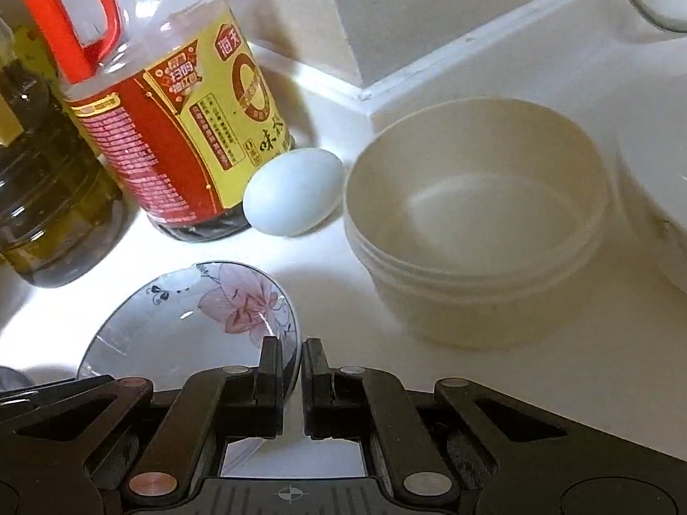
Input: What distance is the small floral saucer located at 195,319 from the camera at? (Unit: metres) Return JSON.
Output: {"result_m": 0.191}
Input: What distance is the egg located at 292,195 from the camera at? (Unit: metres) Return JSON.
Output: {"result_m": 0.250}
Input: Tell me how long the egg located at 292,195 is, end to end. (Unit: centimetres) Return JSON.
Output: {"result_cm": 6.1}
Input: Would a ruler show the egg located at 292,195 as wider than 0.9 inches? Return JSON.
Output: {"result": true}
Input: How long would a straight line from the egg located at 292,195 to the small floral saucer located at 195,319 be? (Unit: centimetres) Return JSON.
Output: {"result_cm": 9.1}
